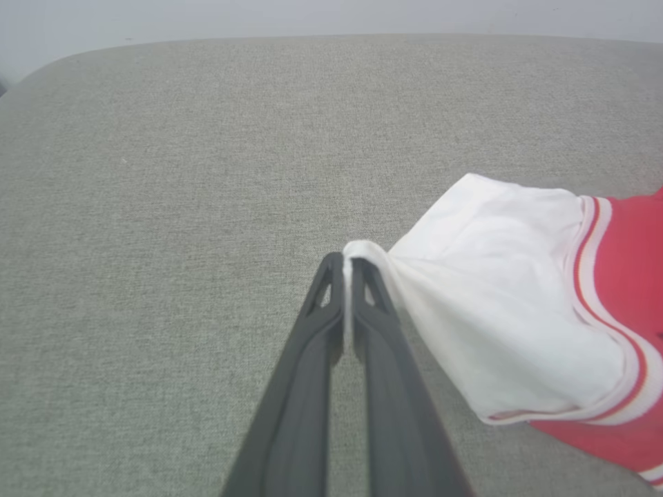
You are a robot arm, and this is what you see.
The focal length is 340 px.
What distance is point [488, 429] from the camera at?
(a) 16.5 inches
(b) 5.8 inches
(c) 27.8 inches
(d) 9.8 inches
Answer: (b) 5.8 inches
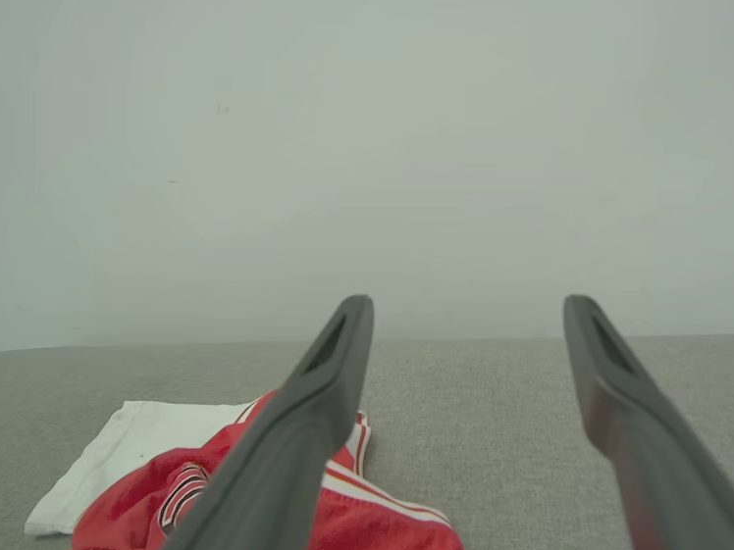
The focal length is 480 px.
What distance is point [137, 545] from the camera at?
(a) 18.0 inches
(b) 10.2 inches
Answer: (b) 10.2 inches
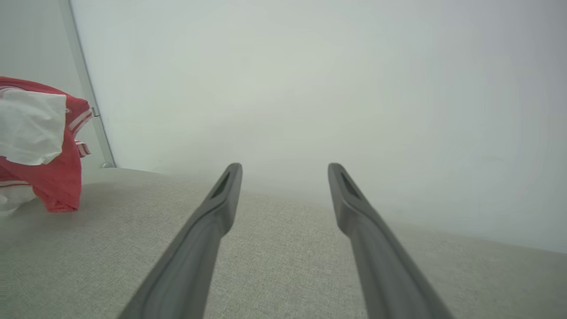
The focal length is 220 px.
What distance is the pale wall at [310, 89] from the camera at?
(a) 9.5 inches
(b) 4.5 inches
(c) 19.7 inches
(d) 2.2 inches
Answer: (c) 19.7 inches
